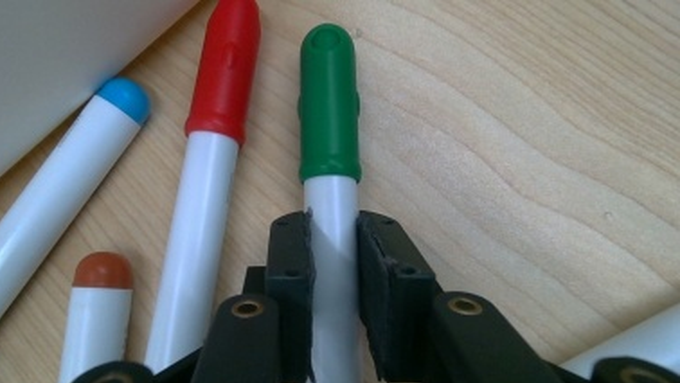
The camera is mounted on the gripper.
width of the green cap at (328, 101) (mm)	14
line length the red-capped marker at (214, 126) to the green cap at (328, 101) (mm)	35
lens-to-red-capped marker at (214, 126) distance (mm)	107
